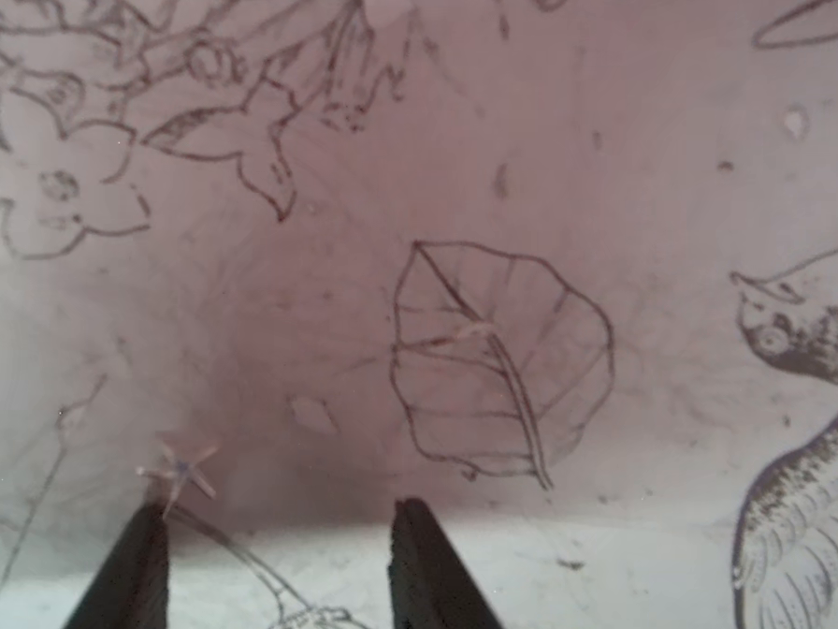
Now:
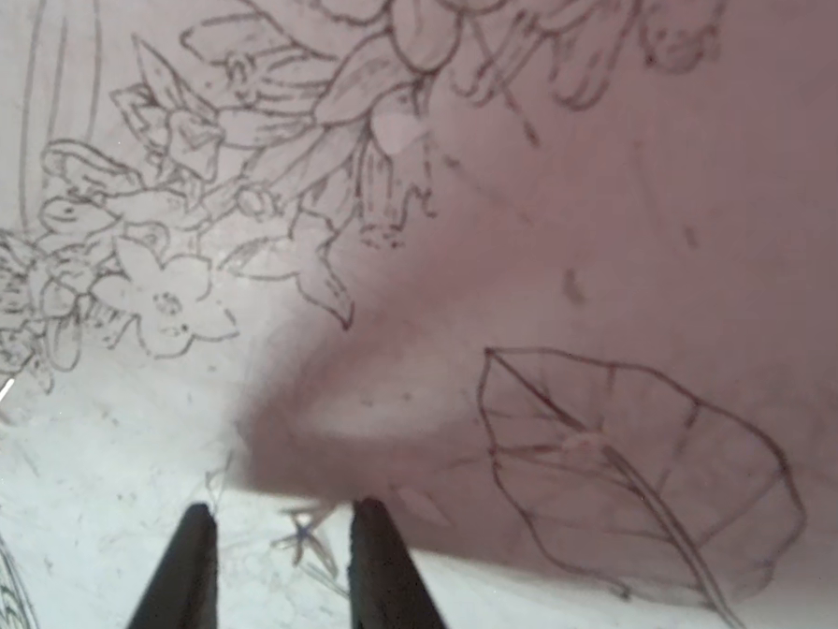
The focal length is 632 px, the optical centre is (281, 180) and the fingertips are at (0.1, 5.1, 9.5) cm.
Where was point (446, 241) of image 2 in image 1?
[405, 127]
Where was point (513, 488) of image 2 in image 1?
[404, 384]
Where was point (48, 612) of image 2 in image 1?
out of view
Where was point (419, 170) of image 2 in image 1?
[398, 49]
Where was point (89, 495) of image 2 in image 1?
out of view
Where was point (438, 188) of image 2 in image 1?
[411, 71]
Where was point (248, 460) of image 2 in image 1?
[124, 386]
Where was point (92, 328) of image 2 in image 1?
out of view
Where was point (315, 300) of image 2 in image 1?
[254, 187]
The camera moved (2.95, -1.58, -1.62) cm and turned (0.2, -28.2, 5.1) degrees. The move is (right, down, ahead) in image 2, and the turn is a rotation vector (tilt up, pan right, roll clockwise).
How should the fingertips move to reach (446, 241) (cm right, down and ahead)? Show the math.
Match in image 1: (405, 127)
Lens distortion: small
Without the rotation = (405, 127) rotated by (-0.2, 28.2, -5.1) degrees = (790, 85)
Shift in x = 790 - 446 = 344 px
Pixels from centre = 790 - 281 = 509 px
Depth = (focal length * move right - pixels from centre * move ahead) / shift = (632 * 2.95 - 509 * (-1.62)) / 344 = (1864.4 - (-824.58)) / 344 = 2688.98 / 344 = 7.8 cm
Right of the camera = (x - centre x) * depth / focal length = (446 - 281) * 7.8 / 632 = 2.0 cm
Down from the camera = (y - centre y) * depth / focal length = (241 - 180) * 7.8 / 632 = 0.8 cm
Offset = (right, down, depth) - fingertips = (2.0, 0.8, 7.8) - (0.1, 5.1, 9.5) = (1.9, -4.3, -1.7) cm
Would closing now pinch that exact spot? no
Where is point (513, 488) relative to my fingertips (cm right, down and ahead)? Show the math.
Match in image 1: (404, 384)
Lens distortion: small
Without the rotation = (404, 384) rotated by (-0.2, 28.2, -5.1) degrees = (823, 412)
Shift in x = 823 - 513 = 310 px
Pixels from centre = 823 - 281 = 542 px
Depth = (focal length * move right - pixels from centre * move ahead) / shift = (632 * 2.95 - 542 * (-1.62)) / 310 = (1864.4 - (-878.04)) / 310 = 2742.44 / 310 = 8.8 cm
Right of the camera ~ 3.3 cm
Down from the camera ~ 4.0 cm
Offset = (right, down, depth) - fingertips = (3.3, 4.0, 8.8) - (0.1, 5.1, 9.5) = (3.2, -1.1, -0.7) cm
Would closing now pinch that exact spot? maybe
